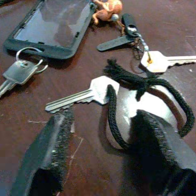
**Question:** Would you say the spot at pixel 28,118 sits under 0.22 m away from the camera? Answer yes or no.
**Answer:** Yes

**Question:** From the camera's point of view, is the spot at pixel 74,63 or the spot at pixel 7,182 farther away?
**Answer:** spot at pixel 74,63

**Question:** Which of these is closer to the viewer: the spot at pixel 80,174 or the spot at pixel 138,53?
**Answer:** spot at pixel 80,174

